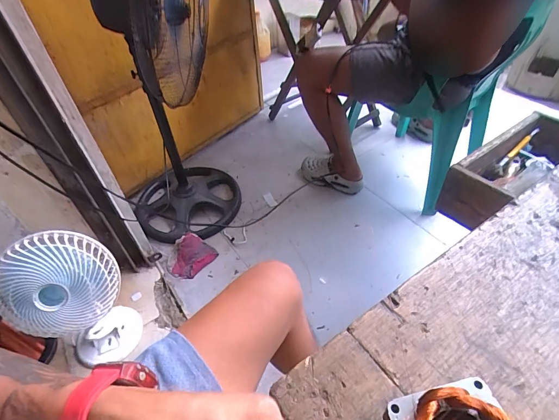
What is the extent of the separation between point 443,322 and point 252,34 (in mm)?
1493

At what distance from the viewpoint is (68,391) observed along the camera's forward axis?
9.25 inches

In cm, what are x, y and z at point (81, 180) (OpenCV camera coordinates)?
(-44.9, -6.6, 75.3)

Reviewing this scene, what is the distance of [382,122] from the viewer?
1.668 metres

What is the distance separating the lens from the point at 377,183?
138.5 cm

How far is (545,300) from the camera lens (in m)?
0.318

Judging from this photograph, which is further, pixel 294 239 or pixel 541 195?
pixel 294 239

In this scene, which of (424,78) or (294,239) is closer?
(424,78)

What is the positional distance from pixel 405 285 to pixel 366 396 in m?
0.115

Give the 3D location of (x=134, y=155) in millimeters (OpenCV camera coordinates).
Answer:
(-618, -233, 1411)

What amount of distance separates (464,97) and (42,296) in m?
1.162

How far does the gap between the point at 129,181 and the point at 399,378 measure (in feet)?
4.523

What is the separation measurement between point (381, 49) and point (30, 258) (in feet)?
3.317

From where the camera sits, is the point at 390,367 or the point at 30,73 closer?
the point at 390,367

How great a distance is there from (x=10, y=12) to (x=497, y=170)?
0.995 metres

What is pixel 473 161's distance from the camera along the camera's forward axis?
0.673m

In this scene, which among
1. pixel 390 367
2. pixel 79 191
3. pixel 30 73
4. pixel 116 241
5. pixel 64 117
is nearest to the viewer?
pixel 390 367

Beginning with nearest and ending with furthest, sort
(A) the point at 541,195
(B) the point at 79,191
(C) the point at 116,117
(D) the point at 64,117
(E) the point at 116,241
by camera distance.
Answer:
(A) the point at 541,195 < (D) the point at 64,117 < (B) the point at 79,191 < (E) the point at 116,241 < (C) the point at 116,117

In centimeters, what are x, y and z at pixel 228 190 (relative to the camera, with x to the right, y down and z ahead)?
(-22.9, -8.8, 147.6)

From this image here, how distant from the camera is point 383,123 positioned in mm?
1653

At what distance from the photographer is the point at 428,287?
1.090ft

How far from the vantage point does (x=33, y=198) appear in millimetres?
752

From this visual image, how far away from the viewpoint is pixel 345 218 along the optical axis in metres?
1.262
